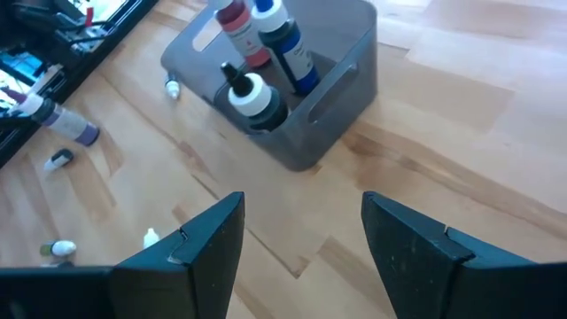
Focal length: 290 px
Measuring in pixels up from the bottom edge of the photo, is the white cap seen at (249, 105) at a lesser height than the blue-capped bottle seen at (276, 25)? Yes.
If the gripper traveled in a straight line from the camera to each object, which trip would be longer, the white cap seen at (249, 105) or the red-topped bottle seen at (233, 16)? The red-topped bottle.
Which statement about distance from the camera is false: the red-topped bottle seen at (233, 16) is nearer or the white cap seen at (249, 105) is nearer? The red-topped bottle is nearer.
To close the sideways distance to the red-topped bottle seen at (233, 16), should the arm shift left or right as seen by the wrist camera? Left.
